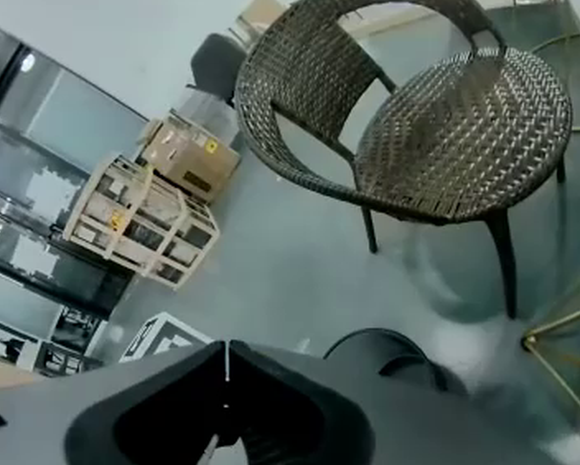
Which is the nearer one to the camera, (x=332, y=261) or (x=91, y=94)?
(x=332, y=261)

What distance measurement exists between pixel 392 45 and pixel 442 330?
1.560 m

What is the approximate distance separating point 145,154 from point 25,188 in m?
1.520

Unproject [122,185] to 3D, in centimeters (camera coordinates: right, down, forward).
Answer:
(-96.0, -27.5, 121.7)

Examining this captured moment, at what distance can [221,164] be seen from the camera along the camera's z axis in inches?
74.86

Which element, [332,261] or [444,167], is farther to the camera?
[332,261]

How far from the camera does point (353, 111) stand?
1.255 metres

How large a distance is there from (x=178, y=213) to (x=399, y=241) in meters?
1.266

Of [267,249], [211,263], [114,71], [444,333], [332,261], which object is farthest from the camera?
[114,71]

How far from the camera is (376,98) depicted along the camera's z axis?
1172 mm

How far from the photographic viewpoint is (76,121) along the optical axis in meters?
1.848

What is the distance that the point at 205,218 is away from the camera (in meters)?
1.694

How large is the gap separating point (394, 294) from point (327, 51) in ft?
2.172

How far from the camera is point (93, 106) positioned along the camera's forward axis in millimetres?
1894

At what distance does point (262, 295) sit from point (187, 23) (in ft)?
8.793

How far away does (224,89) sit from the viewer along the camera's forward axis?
1633 millimetres

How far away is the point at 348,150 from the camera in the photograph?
550 millimetres

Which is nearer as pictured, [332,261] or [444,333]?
[444,333]

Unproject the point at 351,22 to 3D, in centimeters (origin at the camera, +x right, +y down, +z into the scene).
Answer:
(82.1, -234.1, 236.4)

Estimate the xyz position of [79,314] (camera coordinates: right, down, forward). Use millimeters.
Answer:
(-2676, 1130, 2448)

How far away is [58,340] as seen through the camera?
2.361 m

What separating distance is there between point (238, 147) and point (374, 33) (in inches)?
57.83

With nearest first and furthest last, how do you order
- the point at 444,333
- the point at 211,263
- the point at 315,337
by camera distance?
the point at 444,333 < the point at 315,337 < the point at 211,263
